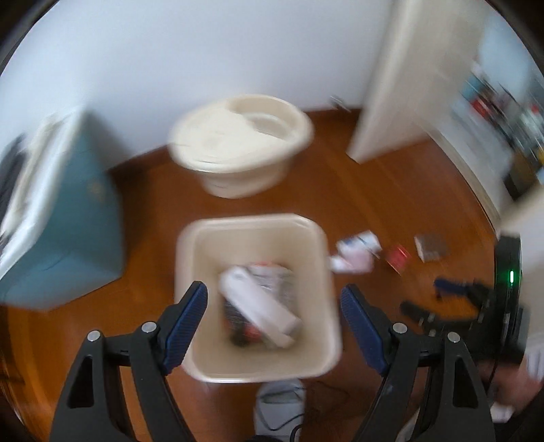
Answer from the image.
1. Compute the depth of the floor at (374,190) in camera coordinates. Answer in m. Reply in plain English.
Along the camera's viewing axis, the floor at (374,190) is 0.695 meters out.
2. Compute the depth of the white tube at (258,303) in camera coordinates. Answer in m. Reply in plain English.
Along the camera's viewing axis, the white tube at (258,303) is 0.439 meters out.
3. Compute the depth of the red packet at (398,257) in camera coordinates. Answer in m. Reply in plain English.
Along the camera's viewing axis, the red packet at (398,257) is 0.569 meters out.
4. Compute the depth of the open bin at (190,245) in camera coordinates. Answer in m. Reply in plain English.
Along the camera's viewing axis, the open bin at (190,245) is 0.312 meters out.
5. Compute the depth of pixel (256,300) in camera coordinates. Answer in m. Reply in plain English.
Along the camera's viewing axis, pixel (256,300) is 0.442 meters out.
6. Compute the depth of the brown card at (432,247) in camera coordinates. Answer in m. Reply in plain English.
Along the camera's viewing axis, the brown card at (432,247) is 0.568 meters out.
7. Please give distance of the brown card at (432,247) from the white tube at (258,303). Answer in m. Reply in plain English.
The distance separating the brown card at (432,247) and the white tube at (258,303) is roughly 0.611 meters.
8. Tell me how far into the scene pixel (264,385) sits, measured from the camera. Answer in m. Reply in plain English.
Pixel (264,385) appears at a camera distance of 0.394 meters.
